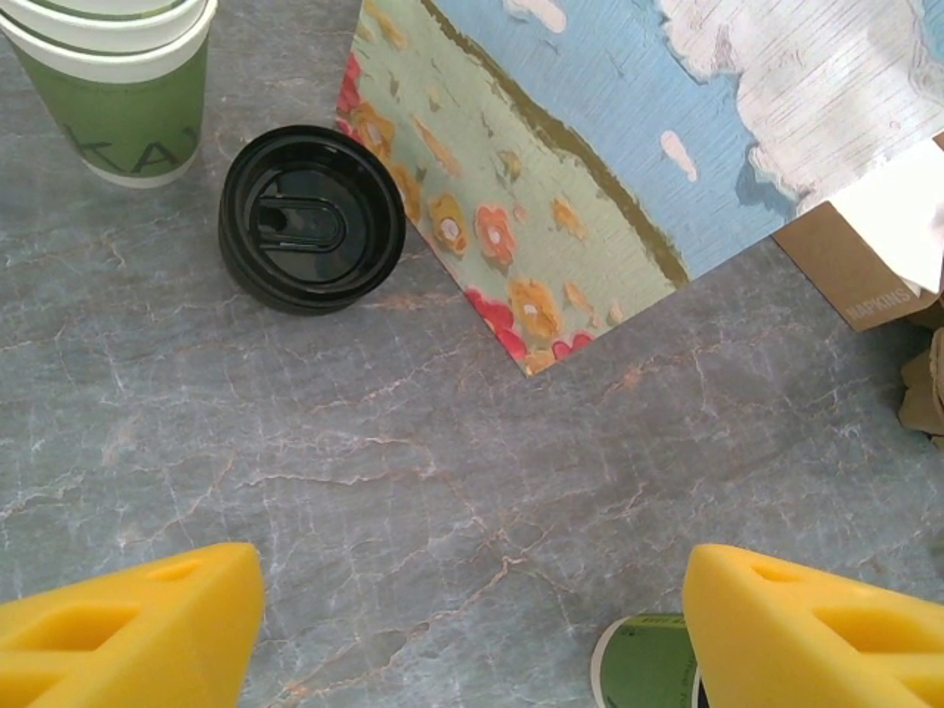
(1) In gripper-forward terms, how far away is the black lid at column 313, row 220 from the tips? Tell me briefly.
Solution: Around 9.0 inches to go.
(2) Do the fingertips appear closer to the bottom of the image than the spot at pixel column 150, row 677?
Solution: No.
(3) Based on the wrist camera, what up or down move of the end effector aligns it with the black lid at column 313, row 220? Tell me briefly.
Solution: Target offset 0.2 inches up.
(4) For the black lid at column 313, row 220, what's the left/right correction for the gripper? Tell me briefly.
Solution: 3.3 inches left.
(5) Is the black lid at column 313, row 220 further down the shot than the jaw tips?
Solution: No.
